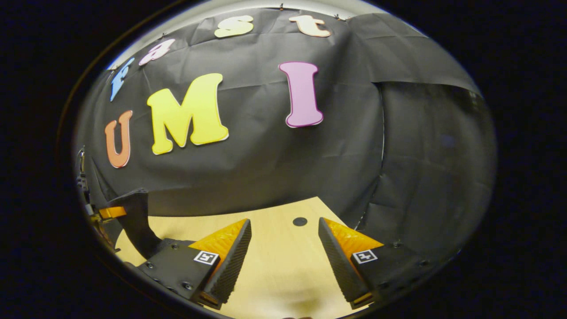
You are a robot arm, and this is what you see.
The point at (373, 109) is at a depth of 0.56 m.
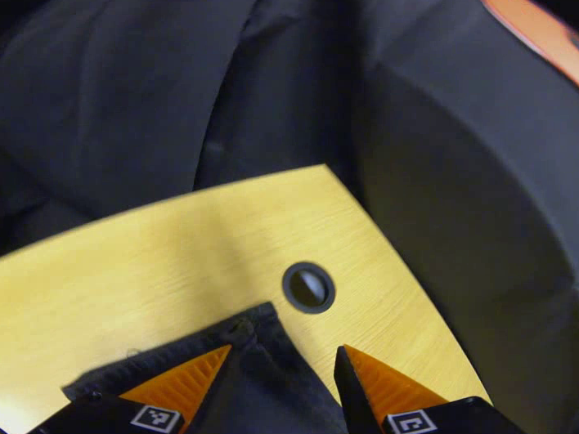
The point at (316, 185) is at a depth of 0.34 m.
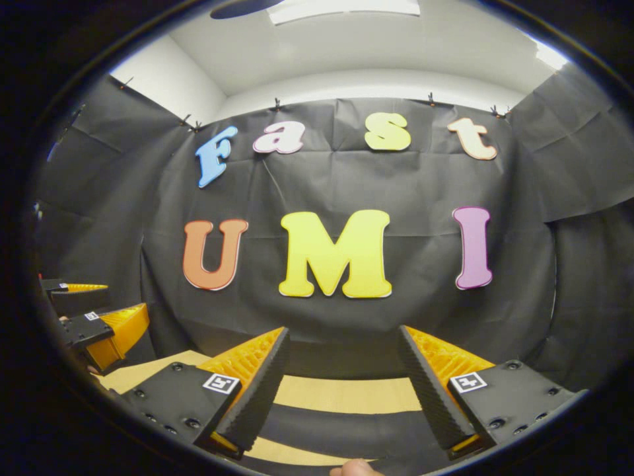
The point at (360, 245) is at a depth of 0.68 m.
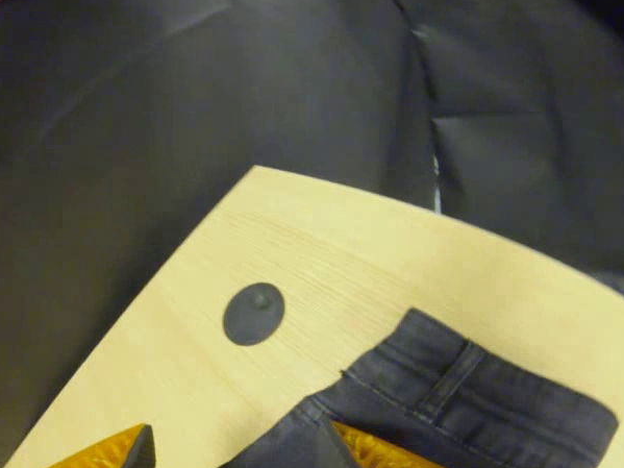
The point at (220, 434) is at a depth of 0.17 m.
